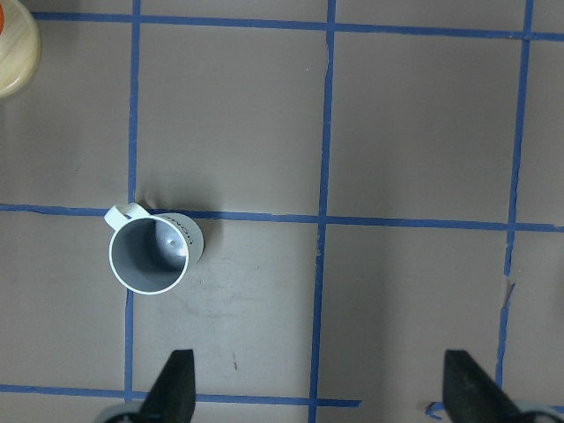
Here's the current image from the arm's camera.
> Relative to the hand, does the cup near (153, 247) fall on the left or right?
The cup near (153, 247)? left.
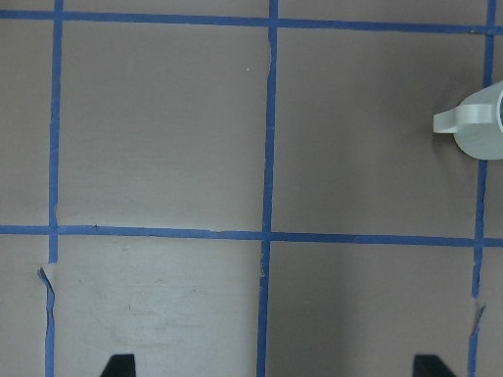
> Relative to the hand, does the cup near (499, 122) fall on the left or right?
The cup near (499, 122)? right.
